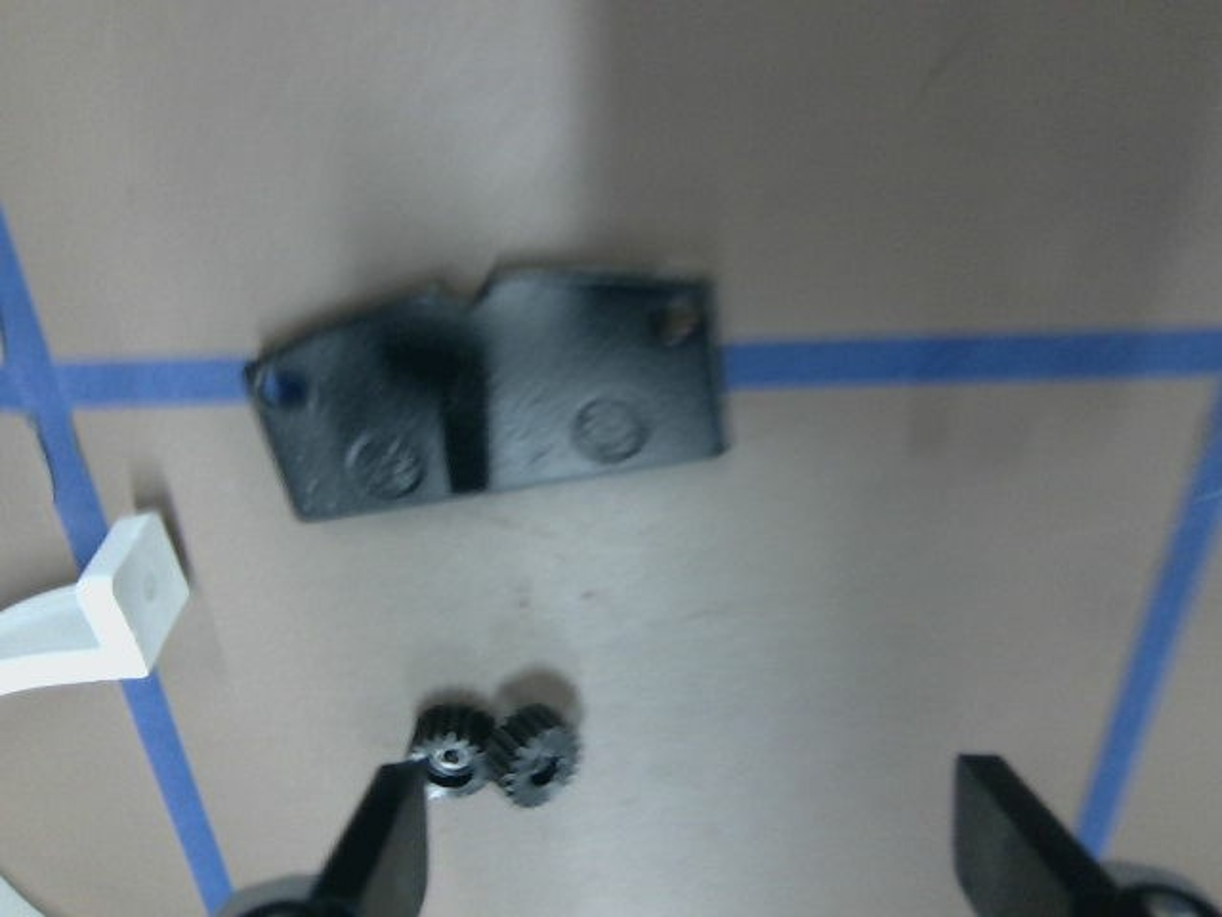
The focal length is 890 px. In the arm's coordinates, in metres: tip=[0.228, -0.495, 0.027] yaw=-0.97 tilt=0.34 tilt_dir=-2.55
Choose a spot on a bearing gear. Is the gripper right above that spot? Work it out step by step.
Bearing gear: pixel (531, 753)
Going straight down, the gripper lands at: (670, 623)
Error right in the image ≈ -0.033 m
Error up in the image ≈ -0.030 m
Image right, in the arm's axes = (cos(yaw), sin(yaw)) = (cos(-0.97), sin(-0.97)) = (0.565, -0.825)
Image up, in the arm's axes = (-sin(yaw), cos(yaw)) = (0.825, 0.565)
Move = error right × image right + error up × image up = -0.033 × (0.565, -0.825) + (-0.030) × (0.825, 0.565) = (-0.043, 0.010) m
Target = tip + move = (0.228, -0.495) + (-0.043, 0.010) = (0.185, -0.485) m
Distance to move = √((-0.043)² + 0.010²) = 0.044 m
Lined up (within 0.02 m)? 0.044 ≥ 0.02, so no
